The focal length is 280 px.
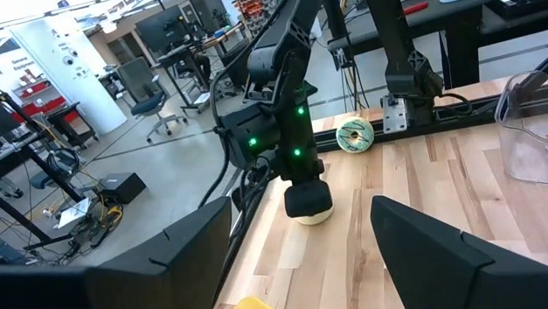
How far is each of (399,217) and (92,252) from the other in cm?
309.2

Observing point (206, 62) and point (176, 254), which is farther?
point (206, 62)

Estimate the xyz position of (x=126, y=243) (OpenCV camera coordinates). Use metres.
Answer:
(-1.277, 0.771, 2.438)

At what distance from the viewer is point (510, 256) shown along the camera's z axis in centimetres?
6.2

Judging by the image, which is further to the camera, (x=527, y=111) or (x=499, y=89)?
(x=499, y=89)

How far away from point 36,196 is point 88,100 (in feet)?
7.477

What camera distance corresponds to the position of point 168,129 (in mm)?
4606

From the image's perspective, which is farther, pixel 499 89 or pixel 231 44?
pixel 231 44

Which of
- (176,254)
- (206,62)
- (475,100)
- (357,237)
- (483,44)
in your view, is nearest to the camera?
(176,254)

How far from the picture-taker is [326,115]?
2972 millimetres

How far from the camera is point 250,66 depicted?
1.280ft

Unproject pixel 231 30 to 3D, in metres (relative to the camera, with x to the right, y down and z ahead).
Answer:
(-0.783, -2.277, 5.198)

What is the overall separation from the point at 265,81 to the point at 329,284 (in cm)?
31.2

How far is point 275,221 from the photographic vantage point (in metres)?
0.585

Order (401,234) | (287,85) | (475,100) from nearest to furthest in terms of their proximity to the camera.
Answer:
(401,234), (287,85), (475,100)

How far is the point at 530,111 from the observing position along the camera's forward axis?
530 millimetres

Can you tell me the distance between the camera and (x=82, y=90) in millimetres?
5345

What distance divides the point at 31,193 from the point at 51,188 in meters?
0.283

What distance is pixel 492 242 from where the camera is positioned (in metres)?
0.375

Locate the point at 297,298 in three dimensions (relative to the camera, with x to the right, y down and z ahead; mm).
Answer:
(36, 219, 425)

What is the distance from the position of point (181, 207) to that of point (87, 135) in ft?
13.715

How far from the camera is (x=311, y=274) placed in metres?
0.450

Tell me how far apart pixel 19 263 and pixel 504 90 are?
3.588m
